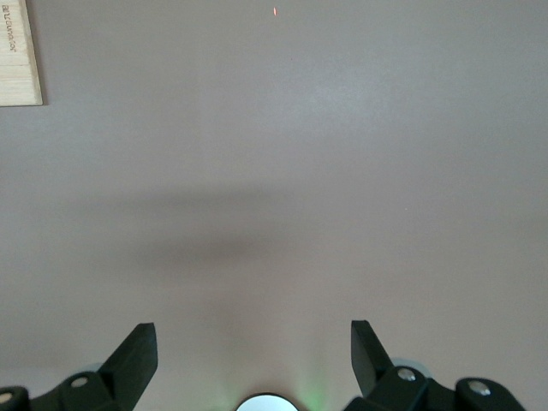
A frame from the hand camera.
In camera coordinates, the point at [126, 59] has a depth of 565 millimetres.
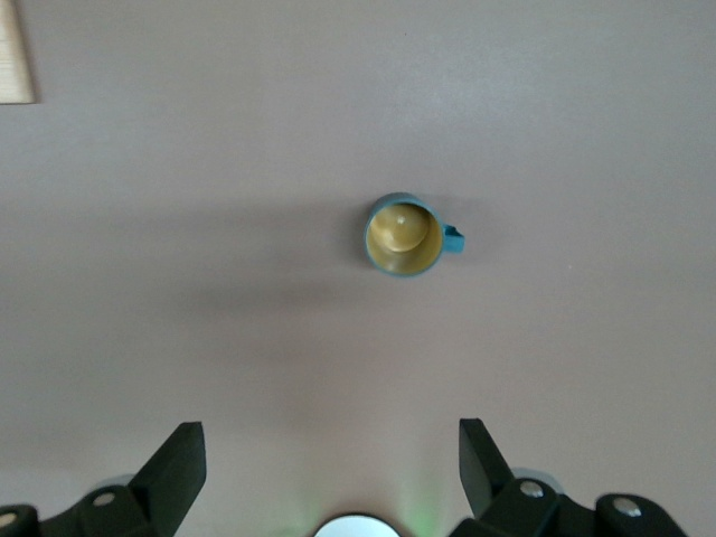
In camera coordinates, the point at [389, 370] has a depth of 591 millimetres.
